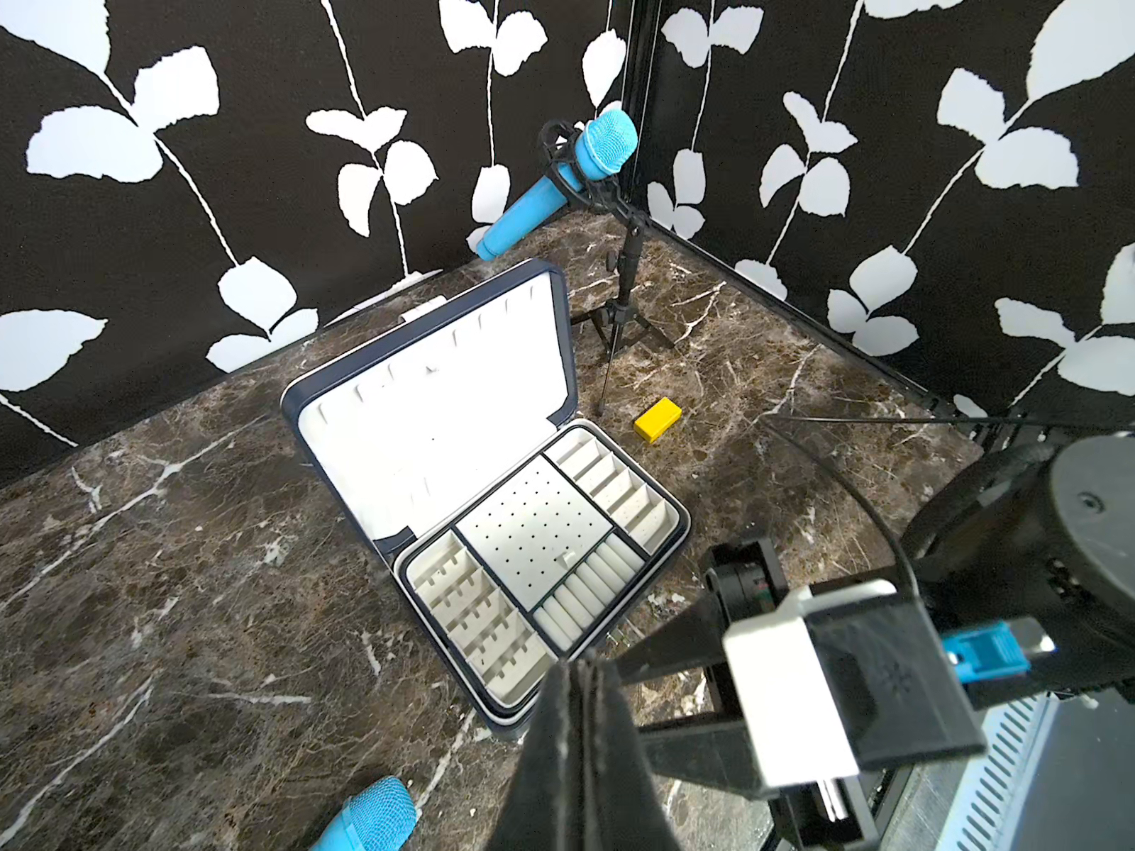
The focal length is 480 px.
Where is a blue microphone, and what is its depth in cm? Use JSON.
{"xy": [606, 143], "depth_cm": 44.3}
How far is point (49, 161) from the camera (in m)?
0.41
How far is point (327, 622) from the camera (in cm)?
44.0
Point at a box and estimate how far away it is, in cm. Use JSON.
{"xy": [526, 533], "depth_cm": 43.1}
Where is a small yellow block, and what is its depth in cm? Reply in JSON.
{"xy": [662, 415], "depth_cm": 59.4}
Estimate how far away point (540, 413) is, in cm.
49.5
